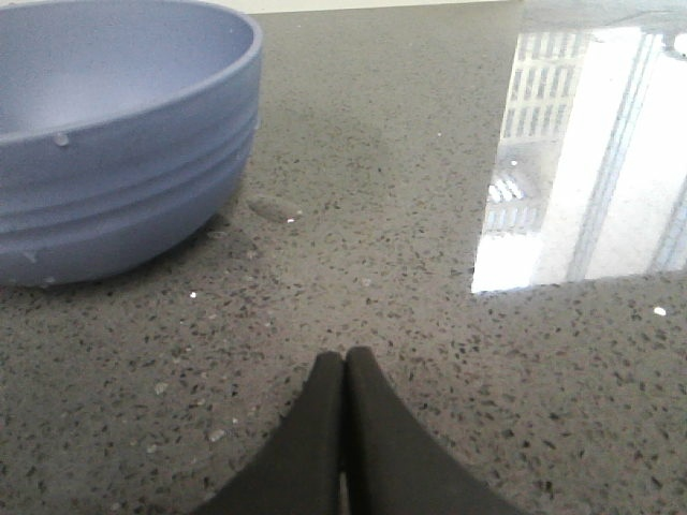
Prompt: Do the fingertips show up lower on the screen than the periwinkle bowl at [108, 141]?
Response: yes

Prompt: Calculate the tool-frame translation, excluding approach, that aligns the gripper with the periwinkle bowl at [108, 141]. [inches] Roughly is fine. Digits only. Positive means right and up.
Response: [-2, 2]

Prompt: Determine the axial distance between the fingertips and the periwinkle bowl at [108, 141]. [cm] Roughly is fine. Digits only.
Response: 2

